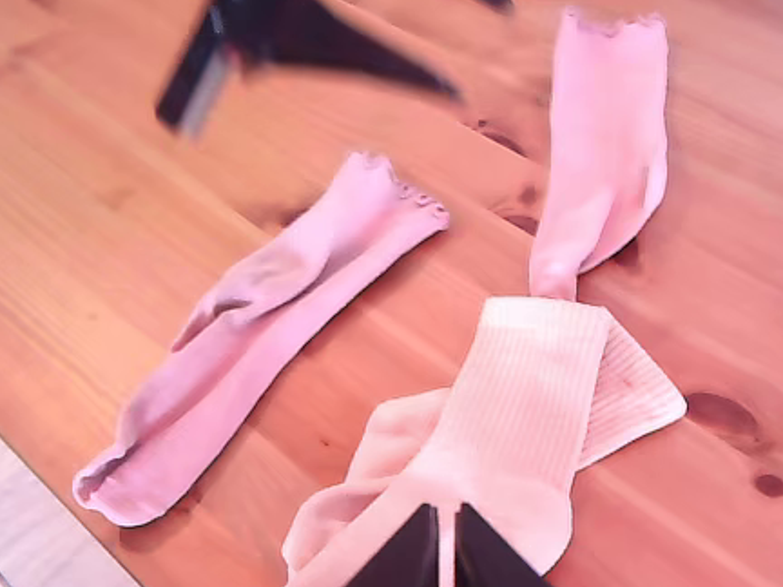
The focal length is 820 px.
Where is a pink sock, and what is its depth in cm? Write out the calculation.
Position in the image: (278, 298)
Endpoints: (85, 505), (400, 184)
Span in the image = sqrt((400 - 85)**2 + (505 - 184)**2) = 450 px
Physical span ~ 24.3 cm
Depth = focal length * physical span / span in the image = 820 * 24.3 / 450 = 44.3 cm
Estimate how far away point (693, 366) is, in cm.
41.1
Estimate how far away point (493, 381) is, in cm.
40.4
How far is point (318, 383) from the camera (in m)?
0.426
